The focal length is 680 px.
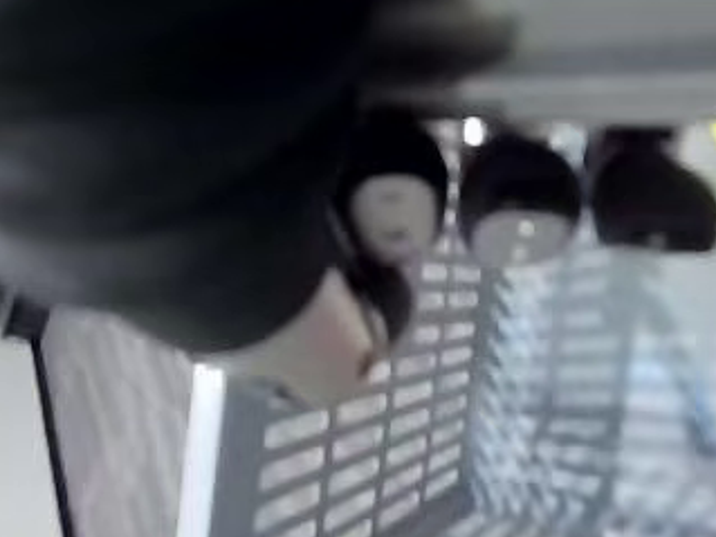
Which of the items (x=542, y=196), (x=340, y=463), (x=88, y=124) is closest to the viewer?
(x=88, y=124)

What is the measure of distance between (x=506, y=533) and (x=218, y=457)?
17.3 cm

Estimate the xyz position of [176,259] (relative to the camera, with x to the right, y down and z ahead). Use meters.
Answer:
(-0.017, -0.001, 0.064)

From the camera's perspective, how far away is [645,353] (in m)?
0.311

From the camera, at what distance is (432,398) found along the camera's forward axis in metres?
0.336

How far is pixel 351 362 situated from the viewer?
9.3cm

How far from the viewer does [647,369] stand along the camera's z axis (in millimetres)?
310

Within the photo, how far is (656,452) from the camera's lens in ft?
1.011

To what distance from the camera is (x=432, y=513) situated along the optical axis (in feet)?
1.119

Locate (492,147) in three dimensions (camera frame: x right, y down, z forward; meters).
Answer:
(0.020, -0.018, 0.099)

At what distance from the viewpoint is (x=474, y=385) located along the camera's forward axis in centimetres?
36.1

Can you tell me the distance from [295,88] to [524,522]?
1.090 feet

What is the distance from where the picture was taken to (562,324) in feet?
1.097

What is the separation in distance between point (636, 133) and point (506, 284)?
0.254 metres

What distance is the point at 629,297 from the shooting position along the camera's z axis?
314 millimetres

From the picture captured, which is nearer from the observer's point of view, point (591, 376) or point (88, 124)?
point (88, 124)

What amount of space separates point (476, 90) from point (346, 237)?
29mm

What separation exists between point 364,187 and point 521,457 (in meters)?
0.298

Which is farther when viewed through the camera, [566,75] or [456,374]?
[456,374]

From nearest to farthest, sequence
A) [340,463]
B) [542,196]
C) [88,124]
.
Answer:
1. [88,124]
2. [542,196]
3. [340,463]

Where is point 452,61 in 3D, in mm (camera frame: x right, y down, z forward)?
(9, -20, 64)

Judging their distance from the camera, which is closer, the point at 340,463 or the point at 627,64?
the point at 627,64

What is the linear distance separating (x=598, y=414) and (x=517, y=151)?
0.856 ft
